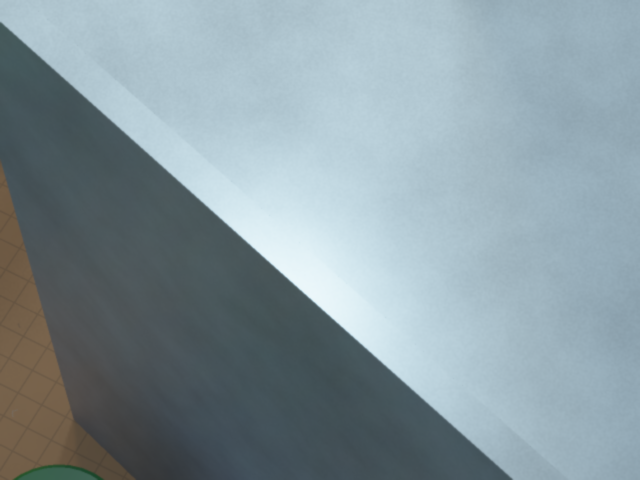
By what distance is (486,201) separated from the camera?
2.027 ft

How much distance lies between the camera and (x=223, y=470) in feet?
2.71

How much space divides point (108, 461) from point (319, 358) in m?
0.36

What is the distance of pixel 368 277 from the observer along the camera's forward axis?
0.61 meters

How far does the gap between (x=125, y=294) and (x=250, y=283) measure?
0.13 m

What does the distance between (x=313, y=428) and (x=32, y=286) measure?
350mm

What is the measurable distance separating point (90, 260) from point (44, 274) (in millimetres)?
73

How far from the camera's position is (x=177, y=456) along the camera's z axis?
87.0cm

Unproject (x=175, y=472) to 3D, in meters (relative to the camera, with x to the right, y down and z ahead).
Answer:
(-0.061, 0.098, 0.894)

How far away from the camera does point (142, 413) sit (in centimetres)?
86.4

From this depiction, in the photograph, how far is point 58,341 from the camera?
35.08 inches

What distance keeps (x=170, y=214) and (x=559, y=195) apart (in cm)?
12.0

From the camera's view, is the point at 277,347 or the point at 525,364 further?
the point at 277,347

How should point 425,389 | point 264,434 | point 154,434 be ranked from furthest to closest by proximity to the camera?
point 154,434
point 264,434
point 425,389

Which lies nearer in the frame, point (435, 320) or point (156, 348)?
point (435, 320)

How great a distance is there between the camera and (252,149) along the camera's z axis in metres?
0.63

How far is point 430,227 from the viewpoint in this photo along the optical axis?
61.4cm

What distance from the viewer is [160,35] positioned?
64.4 cm

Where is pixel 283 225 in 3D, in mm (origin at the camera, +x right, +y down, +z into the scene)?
(-11, -4, 614)

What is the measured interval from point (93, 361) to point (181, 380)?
97 millimetres

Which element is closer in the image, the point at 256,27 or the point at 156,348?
the point at 256,27

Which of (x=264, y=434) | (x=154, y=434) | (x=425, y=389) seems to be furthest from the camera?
(x=154, y=434)

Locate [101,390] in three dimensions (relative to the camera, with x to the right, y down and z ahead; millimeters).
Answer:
(-92, 64, 893)
